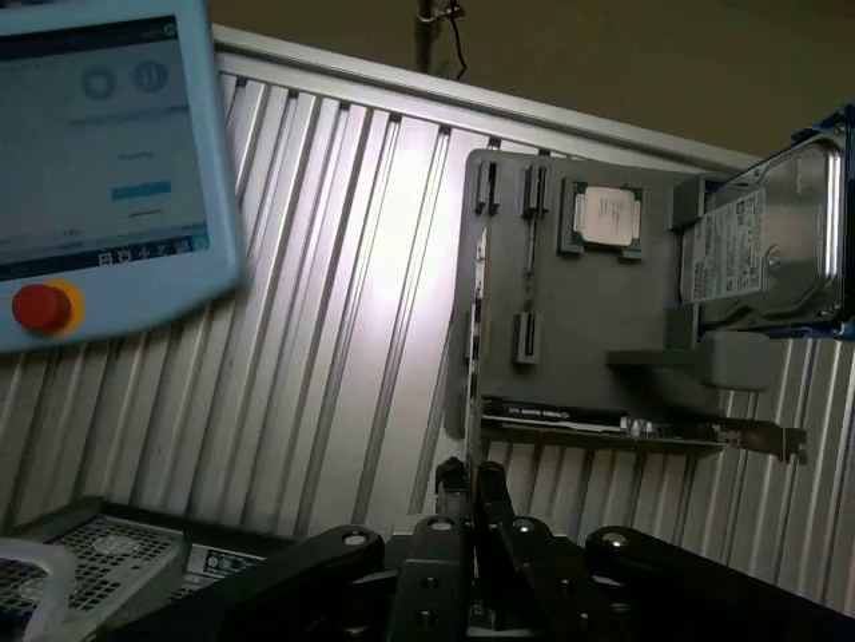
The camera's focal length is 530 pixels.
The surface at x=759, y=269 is eleven centimetres above the table.
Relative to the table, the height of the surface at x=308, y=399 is zero centimetres.
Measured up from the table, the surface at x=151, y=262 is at four centimetres.
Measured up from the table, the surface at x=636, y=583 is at thirty centimetres.
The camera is thirty-nine centimetres above the table.
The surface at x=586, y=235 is two centimetres above the table.
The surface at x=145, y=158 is four centimetres above the table.
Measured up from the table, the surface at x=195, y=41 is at four centimetres.
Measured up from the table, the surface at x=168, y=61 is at four centimetres.
